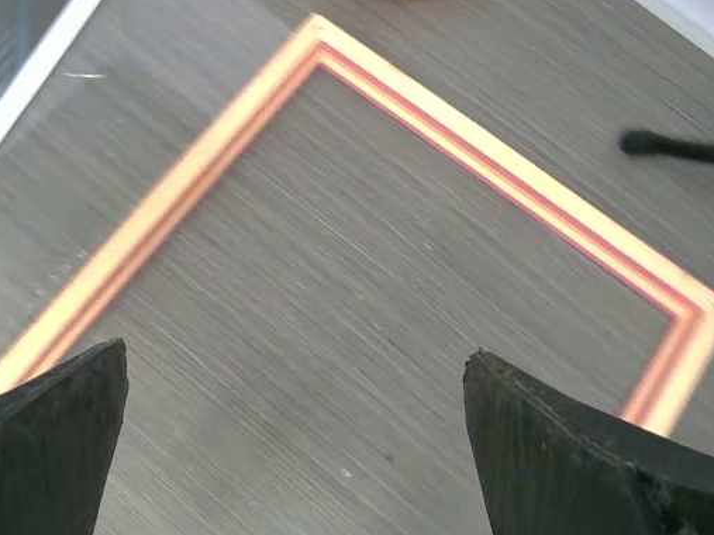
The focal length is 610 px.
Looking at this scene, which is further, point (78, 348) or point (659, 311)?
point (659, 311)

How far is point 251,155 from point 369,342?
0.475 ft

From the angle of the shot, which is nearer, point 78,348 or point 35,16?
point 78,348

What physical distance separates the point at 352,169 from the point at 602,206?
17.3cm

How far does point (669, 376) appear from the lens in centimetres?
39.8

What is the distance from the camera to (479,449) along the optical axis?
136 millimetres

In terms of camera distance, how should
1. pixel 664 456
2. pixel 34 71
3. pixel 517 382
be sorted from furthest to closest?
pixel 34 71 > pixel 517 382 > pixel 664 456

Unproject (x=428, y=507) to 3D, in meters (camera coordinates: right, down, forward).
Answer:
(0.042, 0.142, 0.359)

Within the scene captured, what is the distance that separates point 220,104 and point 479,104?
18.0 cm

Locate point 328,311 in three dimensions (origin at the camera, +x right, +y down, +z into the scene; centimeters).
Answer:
(-1.9, 2.8, 38.0)

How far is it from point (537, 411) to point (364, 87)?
35.4 cm

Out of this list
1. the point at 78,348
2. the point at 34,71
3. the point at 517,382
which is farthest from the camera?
the point at 34,71

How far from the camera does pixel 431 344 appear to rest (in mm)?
386

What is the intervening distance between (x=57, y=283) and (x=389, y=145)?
0.233 metres

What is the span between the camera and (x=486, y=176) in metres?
0.423

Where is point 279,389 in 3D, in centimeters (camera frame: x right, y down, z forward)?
(-4.7, 7.3, 36.2)

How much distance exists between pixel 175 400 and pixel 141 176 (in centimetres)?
14.5

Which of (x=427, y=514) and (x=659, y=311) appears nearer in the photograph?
(x=427, y=514)

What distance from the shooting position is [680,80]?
476 mm

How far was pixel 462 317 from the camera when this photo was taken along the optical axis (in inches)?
15.53

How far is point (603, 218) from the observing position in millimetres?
416

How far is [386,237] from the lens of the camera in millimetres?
401

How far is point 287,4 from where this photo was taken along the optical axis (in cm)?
43.7
